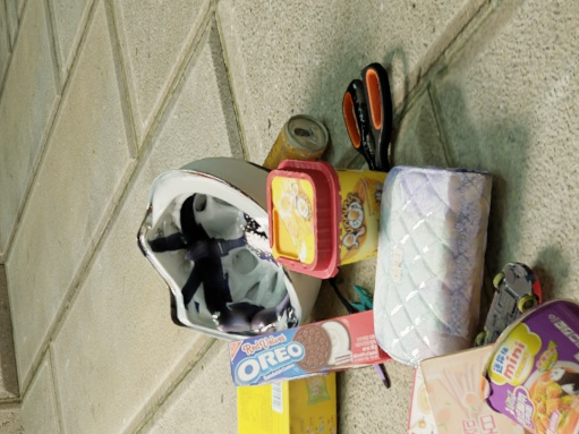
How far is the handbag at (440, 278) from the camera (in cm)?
100.2
